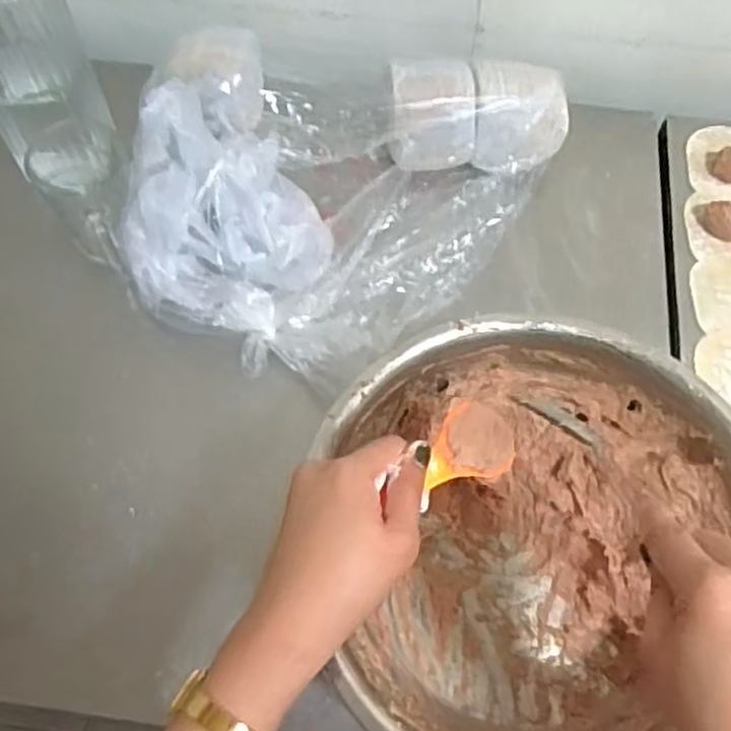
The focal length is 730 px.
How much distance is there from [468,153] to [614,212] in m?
0.157

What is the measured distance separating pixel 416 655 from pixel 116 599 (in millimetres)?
222

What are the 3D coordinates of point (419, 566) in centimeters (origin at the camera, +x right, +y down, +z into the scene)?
(4.0, 14.6, 53.2)

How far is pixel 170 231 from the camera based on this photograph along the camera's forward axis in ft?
1.874

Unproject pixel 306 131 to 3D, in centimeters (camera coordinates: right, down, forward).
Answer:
(-5.0, -19.5, 60.8)

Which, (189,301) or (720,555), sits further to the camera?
(189,301)

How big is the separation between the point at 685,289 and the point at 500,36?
0.304 m

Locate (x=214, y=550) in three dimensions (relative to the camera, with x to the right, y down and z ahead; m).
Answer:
(-0.114, 0.141, 0.553)

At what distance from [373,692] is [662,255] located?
0.459 metres

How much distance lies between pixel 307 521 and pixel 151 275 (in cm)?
30.6

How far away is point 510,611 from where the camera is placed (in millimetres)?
519

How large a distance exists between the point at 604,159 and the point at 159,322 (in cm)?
45.1

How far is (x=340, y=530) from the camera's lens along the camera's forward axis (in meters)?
0.339

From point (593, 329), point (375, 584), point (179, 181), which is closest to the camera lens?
point (375, 584)

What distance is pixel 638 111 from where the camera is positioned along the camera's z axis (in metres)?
0.747

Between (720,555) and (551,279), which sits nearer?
(720,555)

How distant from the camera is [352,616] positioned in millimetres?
333

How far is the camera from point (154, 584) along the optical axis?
0.539 m

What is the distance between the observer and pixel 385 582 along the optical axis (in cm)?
33.7

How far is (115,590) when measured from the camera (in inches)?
21.12

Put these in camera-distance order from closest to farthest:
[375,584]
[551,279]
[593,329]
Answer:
[375,584], [593,329], [551,279]

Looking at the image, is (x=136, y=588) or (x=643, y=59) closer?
(x=136, y=588)

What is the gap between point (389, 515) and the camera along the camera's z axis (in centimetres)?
35.3
